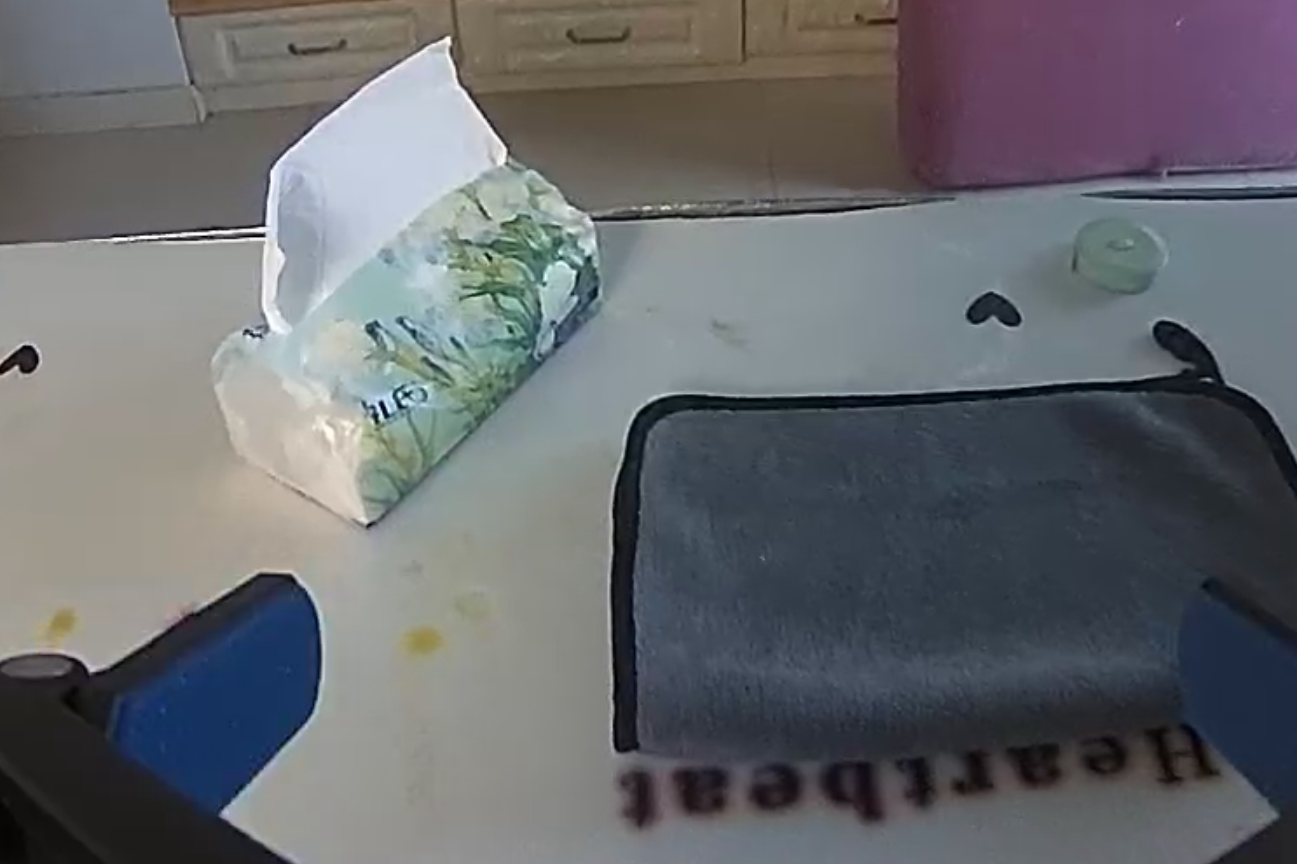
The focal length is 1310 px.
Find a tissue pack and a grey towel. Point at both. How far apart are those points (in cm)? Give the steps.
Tissue pack: at (388, 346), depth ≈ 51.9 cm
Grey towel: at (980, 566), depth ≈ 50.6 cm
Difference in the image plane ≈ 25.5 cm
Depth difference = 51.9 - 50.6 = 1.3 cm
Distance = √(difference in the image plane² + depth difference²) = √(25.5² + 1.3²) = 25.5 cm
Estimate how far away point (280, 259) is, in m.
0.503
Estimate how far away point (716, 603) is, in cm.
48.6
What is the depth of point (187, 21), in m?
2.065
